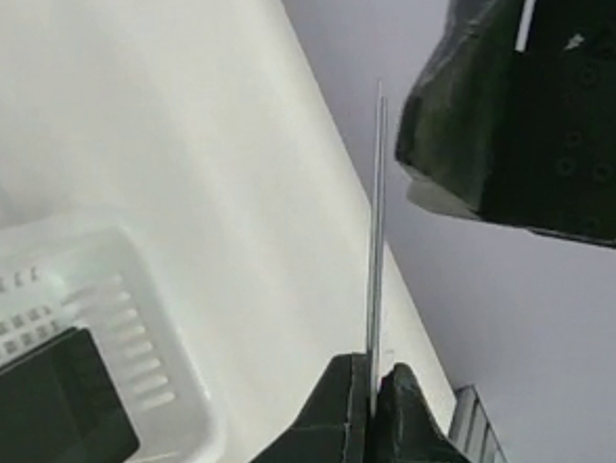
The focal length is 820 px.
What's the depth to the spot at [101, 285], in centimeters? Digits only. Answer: 33.1
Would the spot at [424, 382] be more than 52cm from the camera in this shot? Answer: yes
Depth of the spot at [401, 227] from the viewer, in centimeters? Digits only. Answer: 80.4
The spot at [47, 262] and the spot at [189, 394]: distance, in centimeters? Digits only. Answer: 7.6
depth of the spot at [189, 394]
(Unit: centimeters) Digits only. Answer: 33.0
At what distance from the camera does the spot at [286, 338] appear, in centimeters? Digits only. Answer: 50.0
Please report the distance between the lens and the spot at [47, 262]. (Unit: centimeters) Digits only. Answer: 32.8
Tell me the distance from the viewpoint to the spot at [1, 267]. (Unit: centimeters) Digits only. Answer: 30.8
